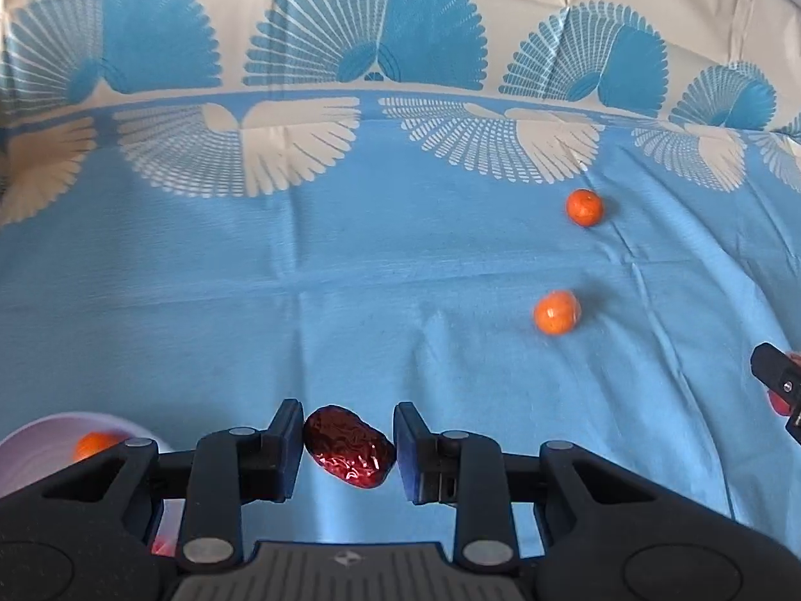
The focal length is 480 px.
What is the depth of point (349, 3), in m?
0.439
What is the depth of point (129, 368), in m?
0.333
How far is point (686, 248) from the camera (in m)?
0.424
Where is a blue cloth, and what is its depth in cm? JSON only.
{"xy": [301, 286], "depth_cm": 38.3}
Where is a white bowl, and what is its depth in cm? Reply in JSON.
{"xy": [0, 465], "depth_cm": 25.4}
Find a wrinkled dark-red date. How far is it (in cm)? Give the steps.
Pixel: (347, 455)
Edge pixels: (307, 419), (387, 475)
Apparent size = sqrt((387 - 307)^2 + (475 - 419)^2) = 98 px
True size: about 2.9 cm
Depth = focal length * true size / apparent size = 480 * 2.9 / 98 = 14.2 cm
